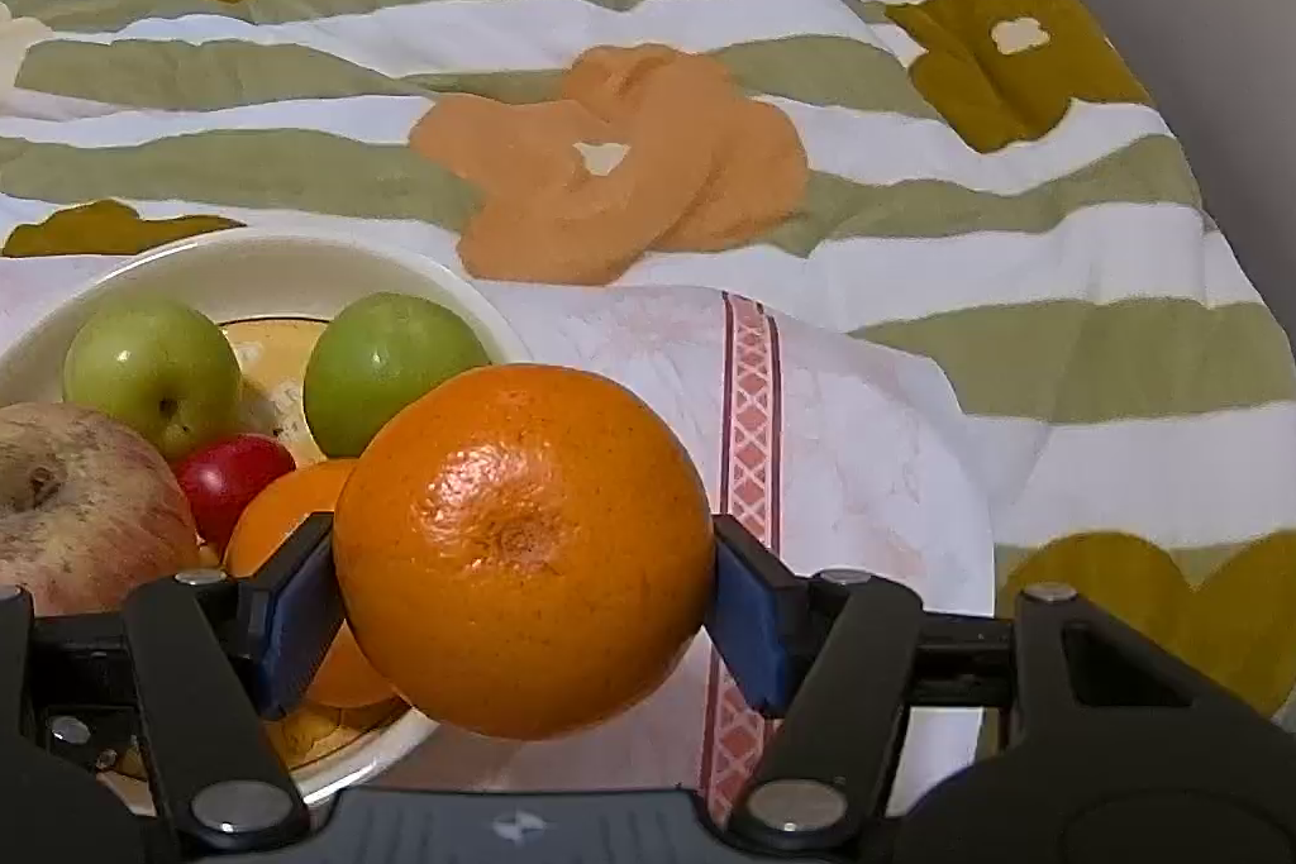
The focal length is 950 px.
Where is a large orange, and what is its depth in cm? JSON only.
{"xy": [522, 550], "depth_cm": 11.0}
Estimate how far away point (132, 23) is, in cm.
85.2
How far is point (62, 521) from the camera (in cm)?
16.7
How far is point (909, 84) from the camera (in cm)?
64.4
